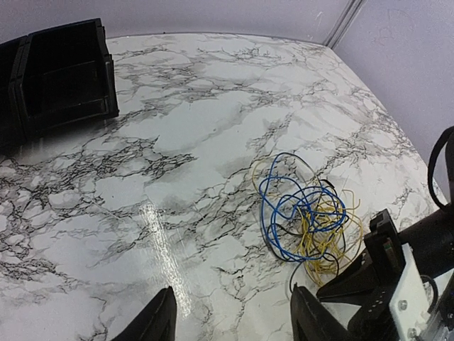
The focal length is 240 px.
- the black bin near (65, 83) sideways distance from gripper: left by 25.9 cm
- end effector approach distance the black bin near (65, 83): 26.2 cm
